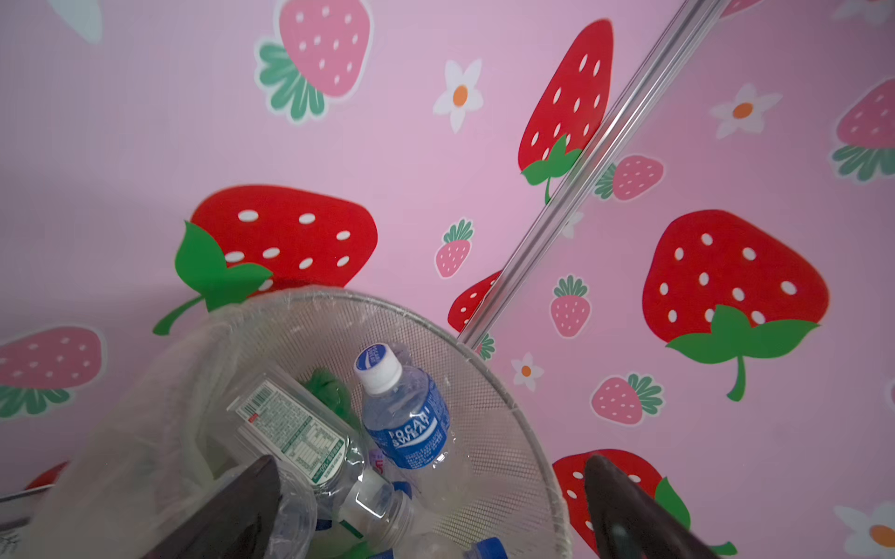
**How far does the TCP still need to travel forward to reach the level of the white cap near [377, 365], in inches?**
~5.5 inches.

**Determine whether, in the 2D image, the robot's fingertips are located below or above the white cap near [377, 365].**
Below.

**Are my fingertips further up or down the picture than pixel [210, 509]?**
Up.

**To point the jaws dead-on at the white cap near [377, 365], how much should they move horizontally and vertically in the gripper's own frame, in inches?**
1.9 inches left and 3.1 inches down.

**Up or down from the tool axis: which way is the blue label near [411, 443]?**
Down.

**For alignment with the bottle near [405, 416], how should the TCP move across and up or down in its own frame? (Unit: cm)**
2.5 centimeters left and 10.8 centimeters down.

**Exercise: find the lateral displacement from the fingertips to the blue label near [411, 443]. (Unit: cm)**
2.0 centimeters left.

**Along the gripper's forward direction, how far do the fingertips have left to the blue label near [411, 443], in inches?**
~4.3 inches.

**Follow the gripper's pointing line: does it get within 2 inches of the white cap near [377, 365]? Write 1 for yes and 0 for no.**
0

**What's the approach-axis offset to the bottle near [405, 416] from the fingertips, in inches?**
~4.6 inches.

